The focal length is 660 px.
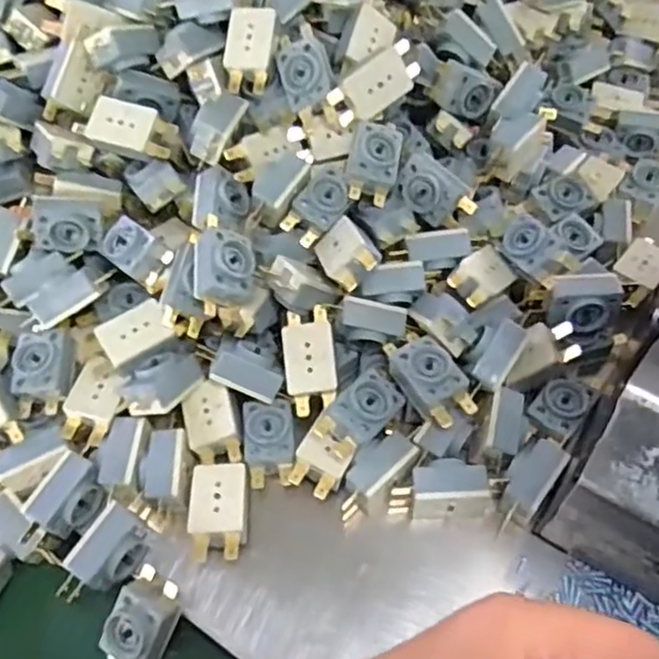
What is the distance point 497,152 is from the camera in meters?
0.391

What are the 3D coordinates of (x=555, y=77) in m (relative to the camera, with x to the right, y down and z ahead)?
(0.165, -0.184, 0.481)

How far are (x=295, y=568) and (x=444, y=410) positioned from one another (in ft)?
0.363

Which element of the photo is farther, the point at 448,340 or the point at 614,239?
the point at 614,239

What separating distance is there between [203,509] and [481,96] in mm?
299

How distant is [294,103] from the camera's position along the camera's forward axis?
0.389 metres

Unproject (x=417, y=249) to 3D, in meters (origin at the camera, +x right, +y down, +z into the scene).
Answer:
(0.051, -0.046, 0.379)

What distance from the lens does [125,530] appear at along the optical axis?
0.318 metres

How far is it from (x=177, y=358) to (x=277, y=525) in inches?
4.12

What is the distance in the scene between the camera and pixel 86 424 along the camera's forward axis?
1.145 feet

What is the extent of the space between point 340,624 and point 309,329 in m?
0.148

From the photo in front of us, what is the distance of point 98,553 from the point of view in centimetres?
31.2

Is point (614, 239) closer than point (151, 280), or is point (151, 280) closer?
point (151, 280)

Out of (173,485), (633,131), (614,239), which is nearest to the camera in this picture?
(173,485)

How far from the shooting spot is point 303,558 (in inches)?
13.39

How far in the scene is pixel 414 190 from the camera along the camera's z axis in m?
0.384

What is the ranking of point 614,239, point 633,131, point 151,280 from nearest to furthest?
point 151,280, point 614,239, point 633,131

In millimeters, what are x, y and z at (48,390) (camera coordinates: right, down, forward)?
(-148, 32, 347)

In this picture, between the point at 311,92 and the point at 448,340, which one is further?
the point at 311,92

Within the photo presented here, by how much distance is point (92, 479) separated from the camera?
33.6 centimetres

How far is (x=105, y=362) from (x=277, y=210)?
0.126 m

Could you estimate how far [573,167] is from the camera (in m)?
0.443

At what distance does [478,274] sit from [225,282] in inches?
5.52
